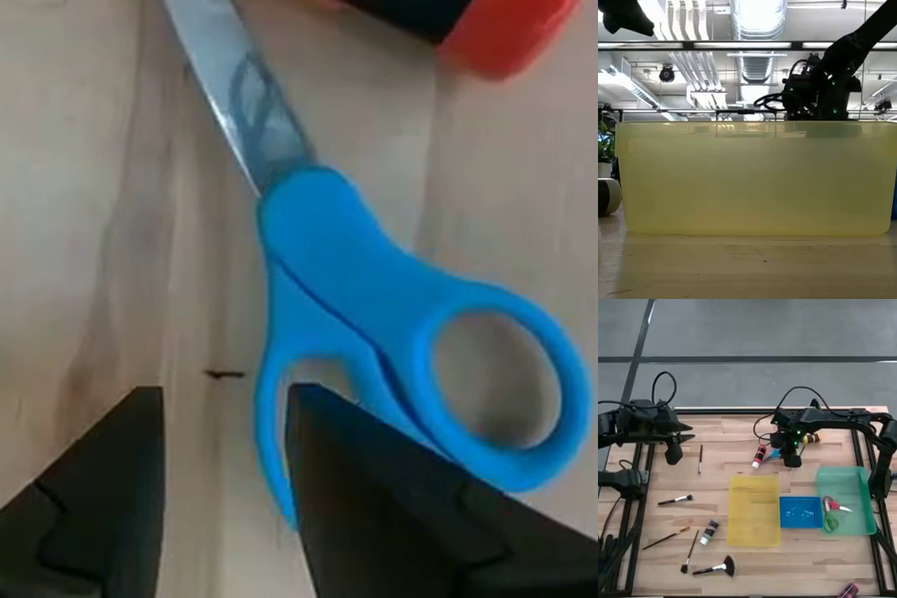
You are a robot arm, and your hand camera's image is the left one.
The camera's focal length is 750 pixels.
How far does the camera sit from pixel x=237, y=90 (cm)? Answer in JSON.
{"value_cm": 13.6}
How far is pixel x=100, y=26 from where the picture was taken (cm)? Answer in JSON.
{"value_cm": 13.5}
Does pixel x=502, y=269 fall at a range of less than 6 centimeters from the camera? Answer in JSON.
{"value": false}
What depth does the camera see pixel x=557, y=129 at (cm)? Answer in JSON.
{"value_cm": 14.3}
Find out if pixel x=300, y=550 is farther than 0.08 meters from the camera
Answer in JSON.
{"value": true}
